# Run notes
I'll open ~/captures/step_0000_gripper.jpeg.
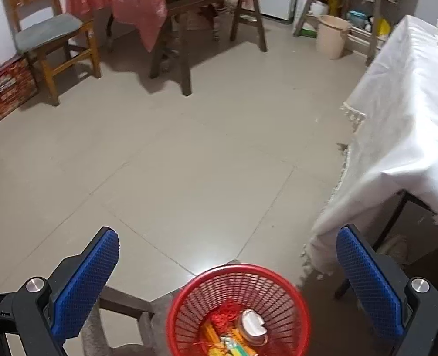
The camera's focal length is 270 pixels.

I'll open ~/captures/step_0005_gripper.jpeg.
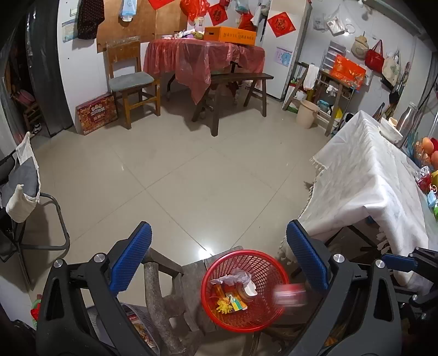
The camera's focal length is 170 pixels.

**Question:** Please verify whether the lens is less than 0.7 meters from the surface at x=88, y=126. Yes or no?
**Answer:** No.

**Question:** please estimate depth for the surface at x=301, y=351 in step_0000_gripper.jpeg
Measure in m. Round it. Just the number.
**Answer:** 0.28

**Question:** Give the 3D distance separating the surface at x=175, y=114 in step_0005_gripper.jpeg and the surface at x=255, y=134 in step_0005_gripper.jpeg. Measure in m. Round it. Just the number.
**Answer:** 0.72

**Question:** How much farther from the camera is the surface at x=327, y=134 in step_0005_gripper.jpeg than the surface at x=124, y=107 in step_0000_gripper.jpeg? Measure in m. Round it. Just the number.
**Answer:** 0.42

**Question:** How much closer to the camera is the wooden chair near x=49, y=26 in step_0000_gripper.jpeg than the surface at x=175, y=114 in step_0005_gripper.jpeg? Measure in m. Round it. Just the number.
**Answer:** 0.45

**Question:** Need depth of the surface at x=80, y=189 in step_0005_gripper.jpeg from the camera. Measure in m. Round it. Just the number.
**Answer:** 0.77

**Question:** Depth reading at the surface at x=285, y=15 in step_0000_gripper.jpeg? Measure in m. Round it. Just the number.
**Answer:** 1.87

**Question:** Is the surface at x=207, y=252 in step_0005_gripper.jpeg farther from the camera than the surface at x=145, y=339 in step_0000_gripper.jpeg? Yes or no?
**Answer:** Yes.

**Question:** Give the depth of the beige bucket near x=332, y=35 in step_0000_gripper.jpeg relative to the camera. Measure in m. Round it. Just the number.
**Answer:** 1.44

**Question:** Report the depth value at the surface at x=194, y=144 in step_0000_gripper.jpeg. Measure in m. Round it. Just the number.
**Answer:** 1.04

